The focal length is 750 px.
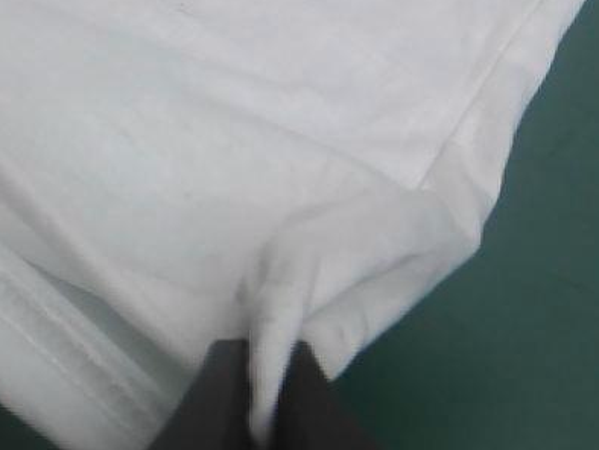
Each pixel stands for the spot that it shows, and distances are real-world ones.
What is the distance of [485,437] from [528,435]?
0.041 feet

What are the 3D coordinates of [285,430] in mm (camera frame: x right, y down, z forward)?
(-2, 26, 96)

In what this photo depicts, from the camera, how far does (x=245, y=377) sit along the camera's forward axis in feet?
0.349

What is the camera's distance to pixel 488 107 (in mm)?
242

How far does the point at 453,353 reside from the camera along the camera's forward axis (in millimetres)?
239

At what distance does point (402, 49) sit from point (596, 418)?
0.417 ft

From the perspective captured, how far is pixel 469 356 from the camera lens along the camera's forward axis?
239 millimetres

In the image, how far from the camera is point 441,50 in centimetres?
24.4

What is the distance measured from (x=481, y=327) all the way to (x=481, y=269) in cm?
1.8

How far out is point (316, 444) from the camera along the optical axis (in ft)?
0.288

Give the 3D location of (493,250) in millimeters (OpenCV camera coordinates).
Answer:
(61, 8, 242)

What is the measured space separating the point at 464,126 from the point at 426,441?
0.098m

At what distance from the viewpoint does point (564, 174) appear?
0.244 m

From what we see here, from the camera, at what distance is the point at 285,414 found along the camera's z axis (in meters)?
0.098

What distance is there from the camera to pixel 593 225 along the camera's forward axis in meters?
0.242

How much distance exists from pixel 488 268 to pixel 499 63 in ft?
0.217

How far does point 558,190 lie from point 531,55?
4.5 cm

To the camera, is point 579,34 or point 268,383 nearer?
point 268,383

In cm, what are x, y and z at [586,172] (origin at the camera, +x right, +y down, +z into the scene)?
(9.0, -1.7, 24.3)
